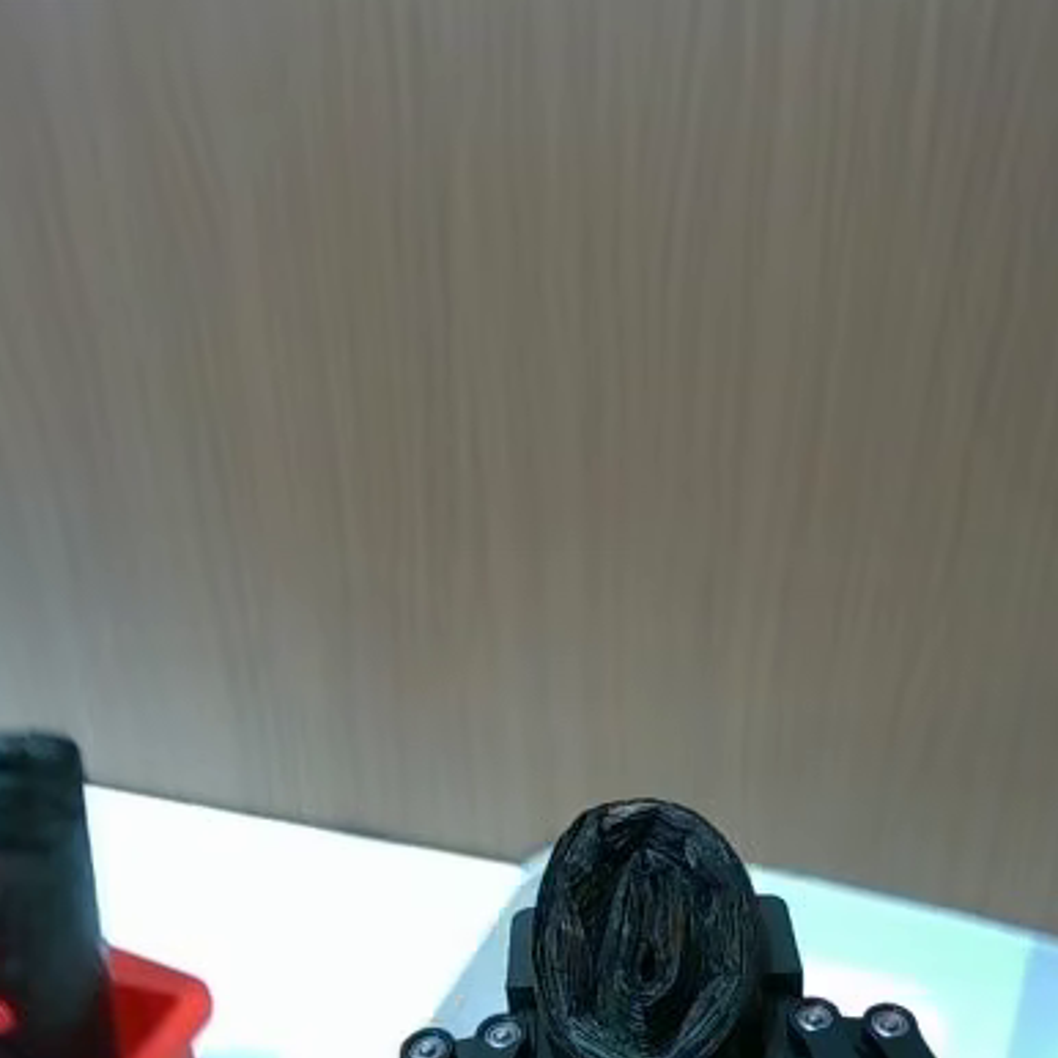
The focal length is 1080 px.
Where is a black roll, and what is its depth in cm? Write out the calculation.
Position in the image: (645, 914)
Edges: (535, 988), (755, 988)
Size in pixels = 755 - 535 = 220 px
True size ≈ 2.8 cm
Depth = focal length · true size / size in pixels = 1080 · 2.8 / 220 = 13.7 cm
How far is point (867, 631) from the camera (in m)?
0.42
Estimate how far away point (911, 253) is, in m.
0.36
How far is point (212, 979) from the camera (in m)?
0.46
